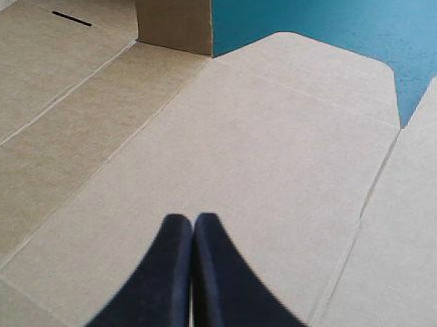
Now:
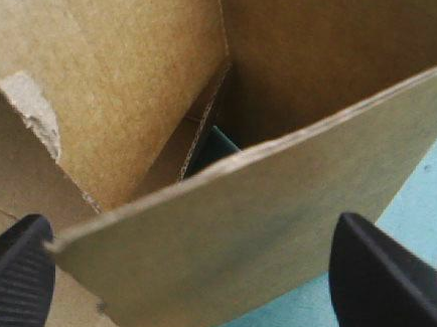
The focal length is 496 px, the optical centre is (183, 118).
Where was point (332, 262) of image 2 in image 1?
on the gripper
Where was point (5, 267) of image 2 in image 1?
on the gripper
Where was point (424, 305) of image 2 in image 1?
on the gripper
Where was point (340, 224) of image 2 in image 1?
on the gripper
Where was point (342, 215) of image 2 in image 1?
on the gripper
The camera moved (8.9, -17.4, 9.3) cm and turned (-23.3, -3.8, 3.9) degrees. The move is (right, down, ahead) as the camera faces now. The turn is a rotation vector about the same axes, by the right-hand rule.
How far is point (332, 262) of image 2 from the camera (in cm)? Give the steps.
Match in image 1: it moves with the camera, so can't triangulate
Depth: about 12.0 cm
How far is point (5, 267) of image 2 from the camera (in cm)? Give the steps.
Match in image 1: it moves with the camera, so can't triangulate
Depth: about 9.4 cm
